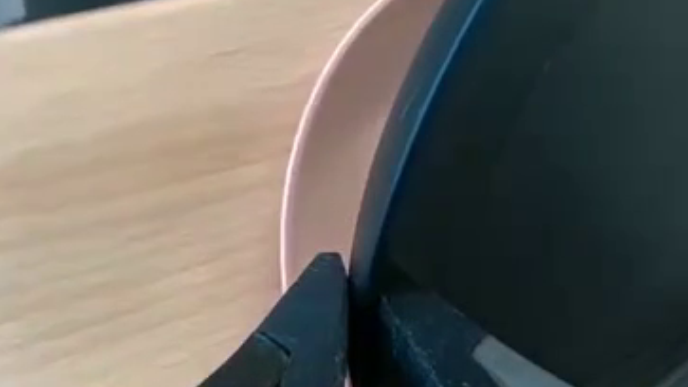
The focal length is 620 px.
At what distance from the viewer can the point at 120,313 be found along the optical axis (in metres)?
0.167

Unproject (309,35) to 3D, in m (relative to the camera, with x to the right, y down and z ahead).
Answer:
(-0.011, -0.051, 0.195)

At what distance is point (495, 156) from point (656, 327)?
9.0cm

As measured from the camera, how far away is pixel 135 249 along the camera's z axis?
0.169m

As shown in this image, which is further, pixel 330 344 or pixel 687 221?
pixel 687 221

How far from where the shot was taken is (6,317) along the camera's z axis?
0.510 feet

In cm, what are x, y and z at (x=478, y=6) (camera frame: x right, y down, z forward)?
(2.0, -2.7, 9.1)

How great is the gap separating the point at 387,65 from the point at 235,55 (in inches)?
1.95

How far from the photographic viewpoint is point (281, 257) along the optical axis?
0.181 metres

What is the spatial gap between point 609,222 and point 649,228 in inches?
0.64

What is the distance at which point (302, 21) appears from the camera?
0.637 ft

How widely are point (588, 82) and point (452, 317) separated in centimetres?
7.5

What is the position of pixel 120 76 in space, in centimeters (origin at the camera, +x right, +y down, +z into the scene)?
(-6.4, -3.3, 17.0)

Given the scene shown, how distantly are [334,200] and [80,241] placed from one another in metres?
0.076

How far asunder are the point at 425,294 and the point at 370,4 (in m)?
0.137

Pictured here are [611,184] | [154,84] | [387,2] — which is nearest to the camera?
[611,184]

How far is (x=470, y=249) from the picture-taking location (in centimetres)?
13.4

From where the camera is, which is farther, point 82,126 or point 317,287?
point 82,126

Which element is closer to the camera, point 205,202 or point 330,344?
point 330,344

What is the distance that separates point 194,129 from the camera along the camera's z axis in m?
0.178

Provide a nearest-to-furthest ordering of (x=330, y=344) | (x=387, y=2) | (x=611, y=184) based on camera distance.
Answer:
(x=330, y=344) < (x=611, y=184) < (x=387, y=2)

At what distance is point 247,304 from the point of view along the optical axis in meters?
0.181

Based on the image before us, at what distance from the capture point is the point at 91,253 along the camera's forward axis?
16.5cm
